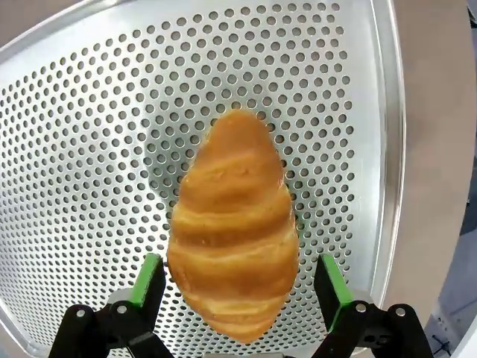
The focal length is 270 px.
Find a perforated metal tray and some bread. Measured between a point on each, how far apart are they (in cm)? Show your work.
Perforated metal tray: pixel (113, 91), depth: about 13.0 cm
Bread: pixel (232, 250), depth: about 11.4 cm
Gap in the image plane: about 10.2 cm
Depth gap = 13.0 - 11.4 = 1.6 cm
Straight-line distance = sqrt(gap in the image plane^2 + depth gap^2) = sqrt(10.2^2 + 1.6^2) = 10.3 cm
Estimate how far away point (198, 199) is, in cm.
12.0
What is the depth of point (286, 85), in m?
0.133
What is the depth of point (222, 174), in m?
0.115
